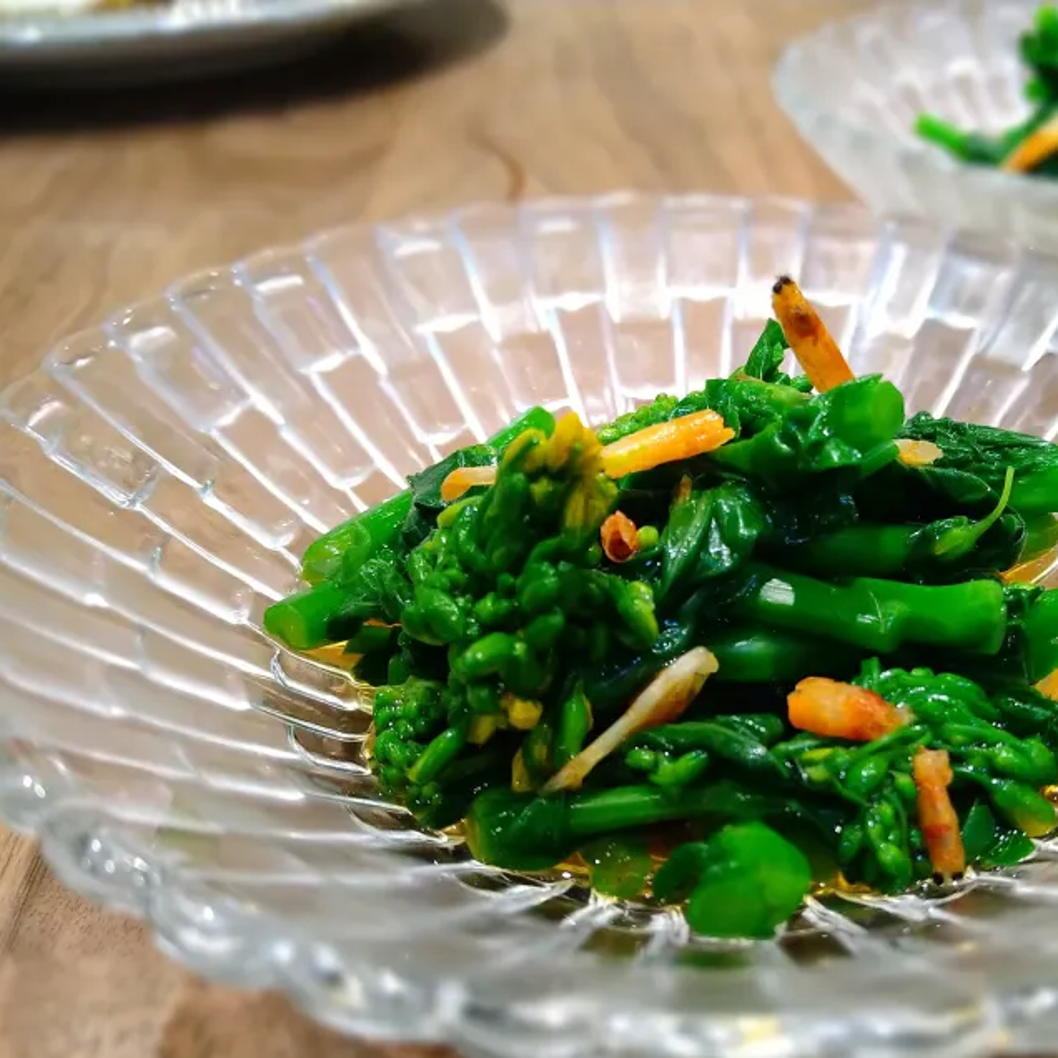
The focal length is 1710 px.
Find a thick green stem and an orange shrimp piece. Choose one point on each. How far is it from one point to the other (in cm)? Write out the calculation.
Thick green stem: pixel (596, 819), depth: about 15.9 cm
Orange shrimp piece: pixel (937, 812), depth: about 15.7 cm
Gap in the image plane: about 3.1 cm
Depth gap = 15.9 - 15.7 = 0.2 cm
Straight-line distance = sqrt(gap in the image plane^2 + depth gap^2) = sqrt(3.1^2 + 0.2^2) = 3.1 cm
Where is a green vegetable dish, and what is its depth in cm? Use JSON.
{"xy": [737, 639], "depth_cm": 16.7}
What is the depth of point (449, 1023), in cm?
12.9
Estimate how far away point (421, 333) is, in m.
0.220
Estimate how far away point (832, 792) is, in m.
0.158
